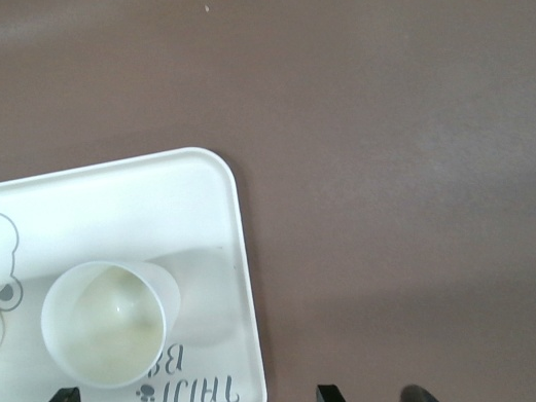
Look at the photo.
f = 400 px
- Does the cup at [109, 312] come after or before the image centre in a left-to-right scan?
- before
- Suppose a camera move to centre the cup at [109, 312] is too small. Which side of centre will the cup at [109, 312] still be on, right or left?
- left
